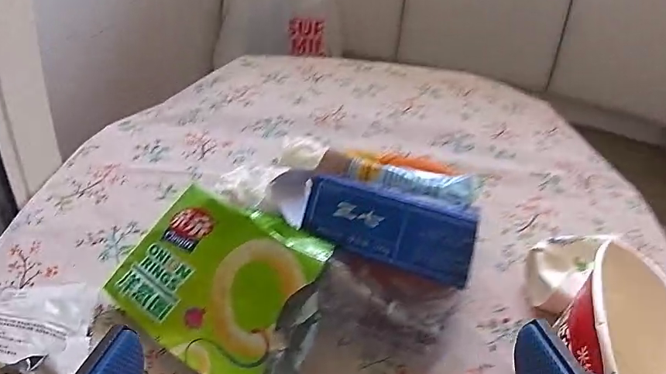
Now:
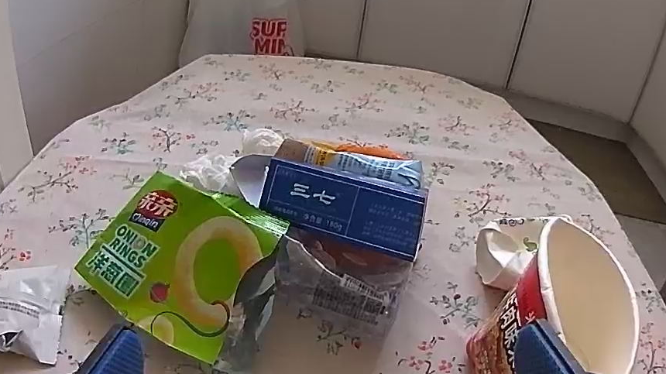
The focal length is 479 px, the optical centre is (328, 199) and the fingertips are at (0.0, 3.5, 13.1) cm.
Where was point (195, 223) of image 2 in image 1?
[232, 245]
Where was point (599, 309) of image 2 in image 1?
[651, 335]
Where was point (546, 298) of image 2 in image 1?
[599, 326]
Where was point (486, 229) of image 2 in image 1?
[536, 249]
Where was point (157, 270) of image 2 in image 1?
[192, 294]
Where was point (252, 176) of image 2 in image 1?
[293, 194]
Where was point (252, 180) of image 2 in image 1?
[293, 198]
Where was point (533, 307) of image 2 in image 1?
[584, 333]
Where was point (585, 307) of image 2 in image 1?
[637, 333]
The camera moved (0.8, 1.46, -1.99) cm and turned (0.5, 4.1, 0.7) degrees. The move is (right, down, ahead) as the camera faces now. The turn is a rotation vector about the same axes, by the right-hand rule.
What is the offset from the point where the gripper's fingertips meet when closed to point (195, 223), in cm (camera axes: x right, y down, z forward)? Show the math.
Same point in image 1: (232, 245)
Lens distortion: small
With the camera's turn undone = (232, 245) rotated by (-0.5, -4.1, -0.7) degrees = (196, 251)
Shift in y = 251 − 223 = 28 px
Pixels from centre = 251 − 199 = 52 px
Depth = (focal length × move down − pixels from centre × move ahead) ÷ shift = (479 × 1.46 − 52 × (-1.99)) ÷ 28 = (699.34 − (-103.48)) ÷ 28 = 802.82 ÷ 28 = 28.7 cm
Right of the camera ≈ -8.2 cm
Down from the camera ≈ 1.5 cm
Offset = (right, down, depth) − fingertips = (-8.2, 1.5, 28.7) − (0.0, 3.5, 13.1) = (-8.2, -2.0, 15.6) cm
Between the fingers? no
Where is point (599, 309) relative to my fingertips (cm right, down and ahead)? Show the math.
Same point in image 1: (651, 335)
Lens distortion: too large to triangulate
Estimated depth ≈ 25.9 cm
Right of the camera ≈ 16.9 cm
Down from the camera ≈ 6.9 cm
Offset = (right, down, depth) − fingertips = (16.9, 6.9, 25.9) − (0.0, 3.5, 13.1) = (16.9, 3.4, 12.8) cm
Between the fingers? no
